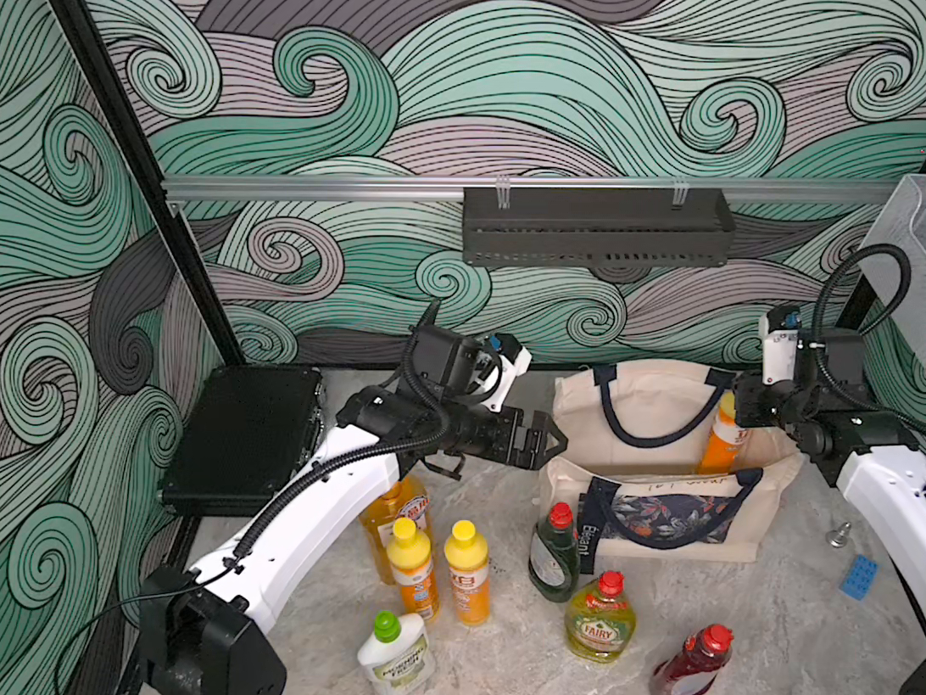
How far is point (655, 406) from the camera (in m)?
0.969
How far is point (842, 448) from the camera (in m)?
0.574
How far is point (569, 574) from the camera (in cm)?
84.9
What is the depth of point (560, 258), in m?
1.060
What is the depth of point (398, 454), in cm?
54.9
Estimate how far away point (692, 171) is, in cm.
96.8
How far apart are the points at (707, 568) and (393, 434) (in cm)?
62.3
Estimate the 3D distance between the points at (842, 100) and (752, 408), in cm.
49.5
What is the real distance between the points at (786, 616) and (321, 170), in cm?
98.1
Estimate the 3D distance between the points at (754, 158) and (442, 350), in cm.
66.4
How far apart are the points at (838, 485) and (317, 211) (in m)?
0.870
